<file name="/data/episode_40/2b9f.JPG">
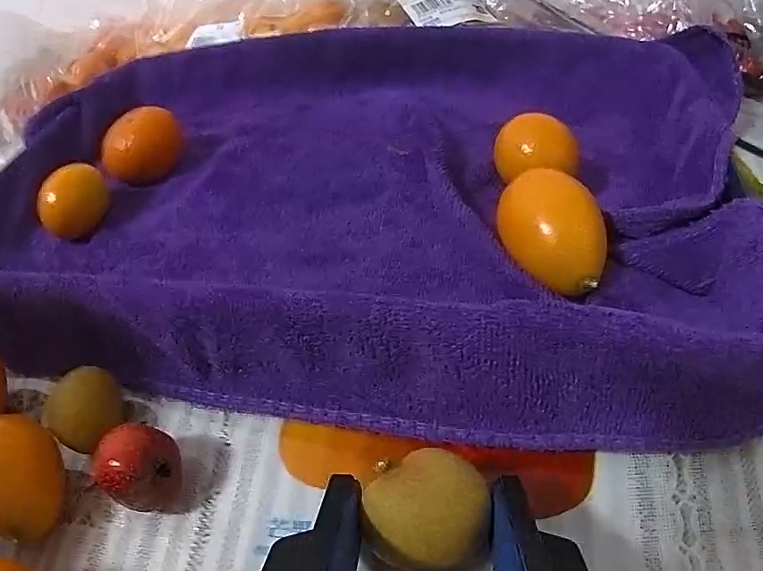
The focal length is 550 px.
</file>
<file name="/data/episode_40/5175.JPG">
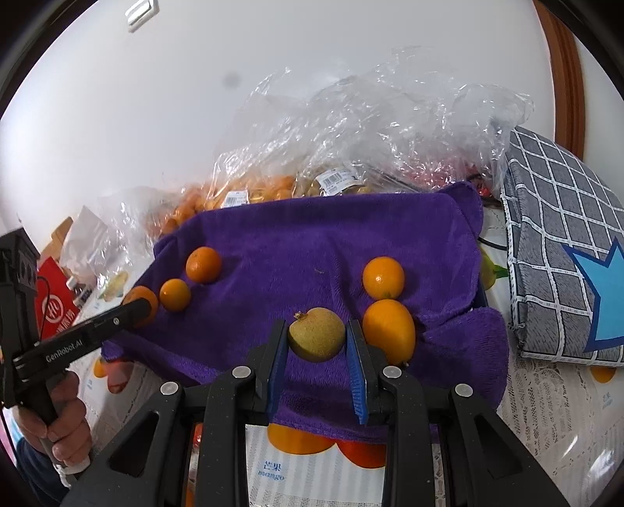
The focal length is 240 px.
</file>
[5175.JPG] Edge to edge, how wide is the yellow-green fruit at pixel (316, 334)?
27 mm
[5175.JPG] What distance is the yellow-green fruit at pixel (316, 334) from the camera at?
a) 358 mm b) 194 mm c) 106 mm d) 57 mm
c
